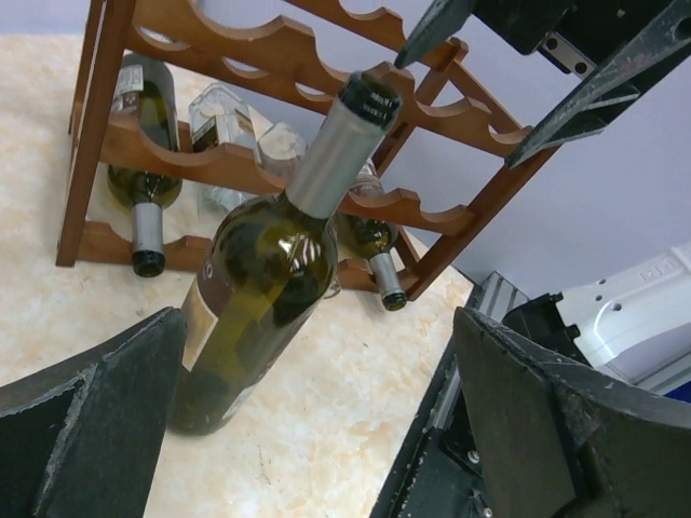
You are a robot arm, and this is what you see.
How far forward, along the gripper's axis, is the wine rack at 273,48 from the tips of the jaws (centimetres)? 24.1 cm
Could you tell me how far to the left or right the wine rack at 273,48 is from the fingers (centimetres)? left: 3.1 cm
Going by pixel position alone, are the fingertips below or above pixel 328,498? above
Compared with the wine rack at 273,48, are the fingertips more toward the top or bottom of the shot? bottom
